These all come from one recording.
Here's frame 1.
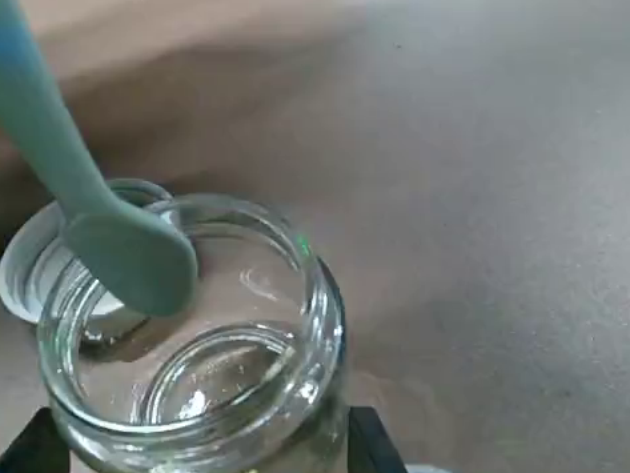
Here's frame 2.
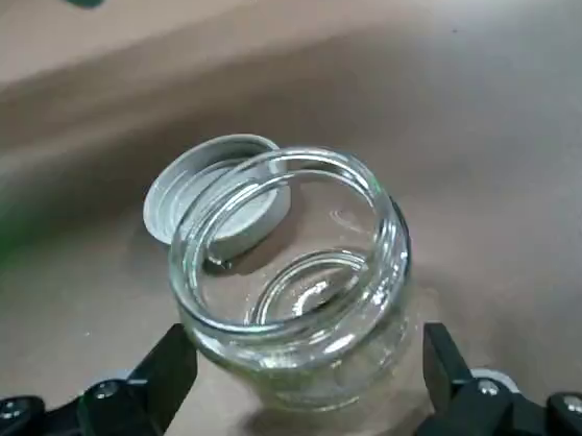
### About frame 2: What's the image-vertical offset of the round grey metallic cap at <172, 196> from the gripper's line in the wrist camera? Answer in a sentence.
Offset is 38 mm up.

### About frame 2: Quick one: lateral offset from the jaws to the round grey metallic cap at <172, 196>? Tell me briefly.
Best guess: 91 mm left.

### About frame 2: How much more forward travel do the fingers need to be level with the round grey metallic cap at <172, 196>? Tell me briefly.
The round grey metallic cap at <172, 196>: 96 mm.

